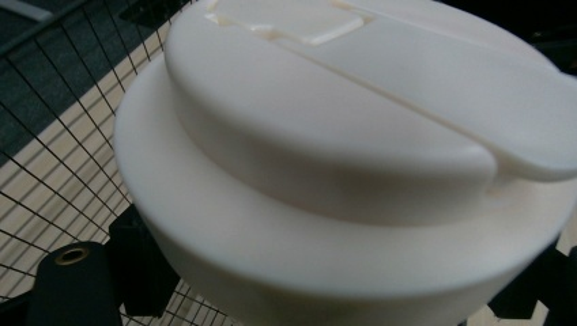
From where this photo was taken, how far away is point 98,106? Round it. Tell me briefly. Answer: Estimated at 0.31 m.
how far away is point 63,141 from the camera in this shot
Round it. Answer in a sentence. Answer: That's 0.29 m.
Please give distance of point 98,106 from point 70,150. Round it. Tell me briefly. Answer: Somewhere around 0.06 m.
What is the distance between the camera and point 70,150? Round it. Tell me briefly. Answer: Roughly 0.28 m.
